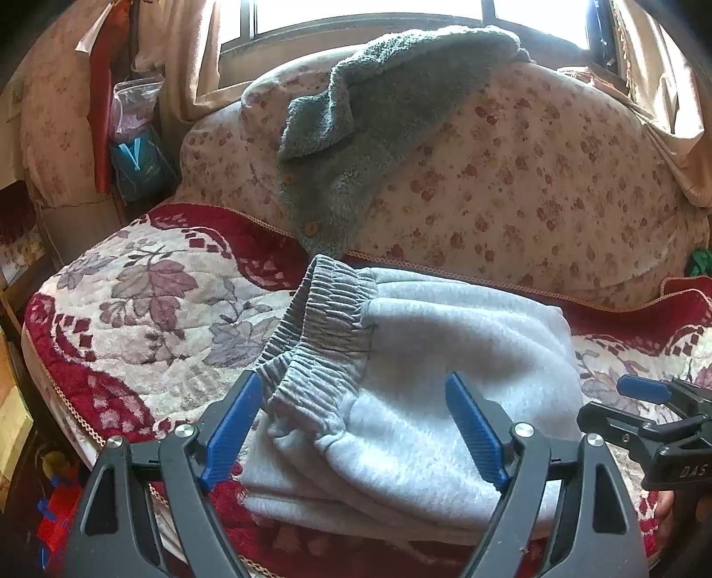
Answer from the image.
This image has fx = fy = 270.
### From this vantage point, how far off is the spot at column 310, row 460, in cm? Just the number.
13.8

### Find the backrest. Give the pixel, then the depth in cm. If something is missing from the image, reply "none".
column 534, row 187, 40.9cm

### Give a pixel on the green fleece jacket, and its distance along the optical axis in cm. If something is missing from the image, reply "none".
column 382, row 116, 42.6cm

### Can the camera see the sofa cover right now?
Yes.

